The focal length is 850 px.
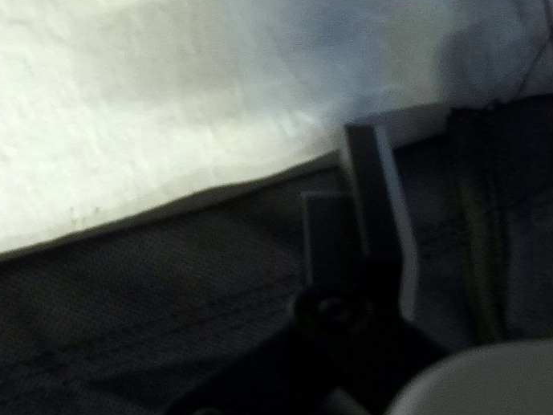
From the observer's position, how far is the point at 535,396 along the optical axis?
0.073 metres

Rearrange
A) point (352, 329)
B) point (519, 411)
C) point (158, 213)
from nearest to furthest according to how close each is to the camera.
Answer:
point (519, 411), point (352, 329), point (158, 213)

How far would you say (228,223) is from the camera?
162 millimetres

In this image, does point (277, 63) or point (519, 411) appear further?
point (277, 63)

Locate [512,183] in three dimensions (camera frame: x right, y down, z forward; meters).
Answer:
(0.048, -0.005, 0.171)

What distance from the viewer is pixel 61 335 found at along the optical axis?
157 millimetres

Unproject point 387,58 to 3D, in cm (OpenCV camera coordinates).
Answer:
(2.2, -3.0, 16.9)

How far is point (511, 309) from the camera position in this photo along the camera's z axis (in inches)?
6.94

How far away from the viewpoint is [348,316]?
0.104 metres

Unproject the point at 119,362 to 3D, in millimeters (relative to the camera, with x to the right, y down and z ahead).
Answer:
(-29, 29, 161)

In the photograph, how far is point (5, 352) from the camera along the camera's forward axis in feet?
0.510

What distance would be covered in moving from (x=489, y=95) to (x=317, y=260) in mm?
74

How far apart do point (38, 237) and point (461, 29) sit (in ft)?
0.306

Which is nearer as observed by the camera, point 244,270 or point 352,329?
point 352,329

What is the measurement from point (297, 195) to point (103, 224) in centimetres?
3.7

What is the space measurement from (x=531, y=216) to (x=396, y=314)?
0.079 meters

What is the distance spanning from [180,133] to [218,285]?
30mm

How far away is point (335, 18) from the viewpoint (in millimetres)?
165

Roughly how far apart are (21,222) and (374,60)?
0.246 feet

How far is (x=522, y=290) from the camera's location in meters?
0.176

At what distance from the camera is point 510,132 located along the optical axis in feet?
0.561

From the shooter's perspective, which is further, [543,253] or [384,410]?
[543,253]

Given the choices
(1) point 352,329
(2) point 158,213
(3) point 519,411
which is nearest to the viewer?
(3) point 519,411
